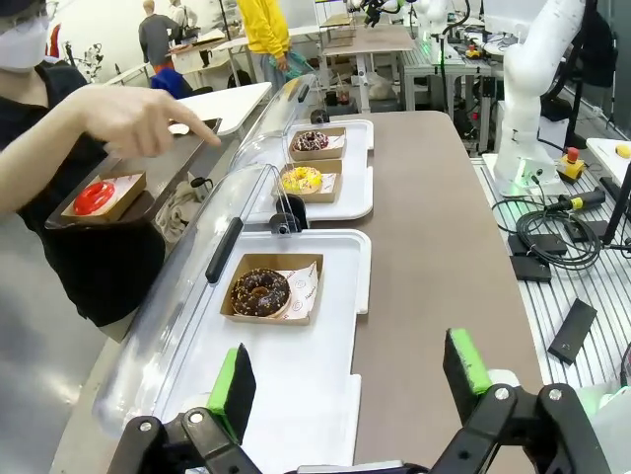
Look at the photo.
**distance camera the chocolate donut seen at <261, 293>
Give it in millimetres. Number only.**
540

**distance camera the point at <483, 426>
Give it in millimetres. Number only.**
74

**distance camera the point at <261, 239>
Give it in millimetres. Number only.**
661

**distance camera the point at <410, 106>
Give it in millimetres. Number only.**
2391

